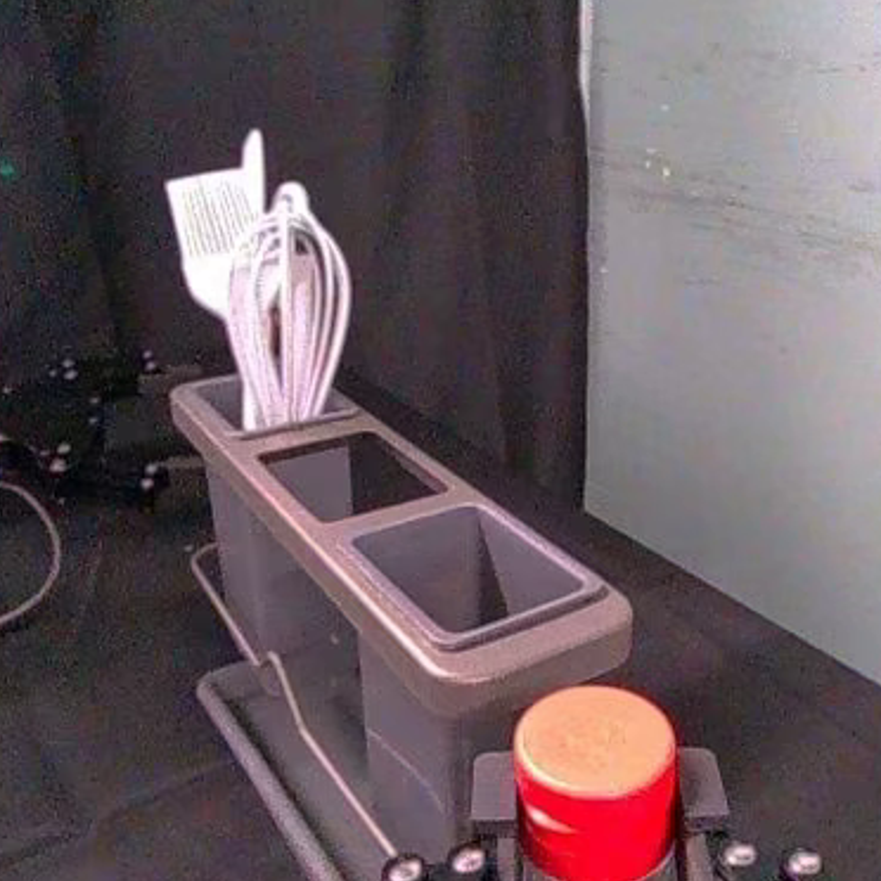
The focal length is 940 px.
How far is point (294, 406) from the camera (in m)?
0.362
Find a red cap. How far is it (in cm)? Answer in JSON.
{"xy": [593, 749], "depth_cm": 14.4}
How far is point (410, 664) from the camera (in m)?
0.225
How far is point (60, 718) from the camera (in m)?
0.436
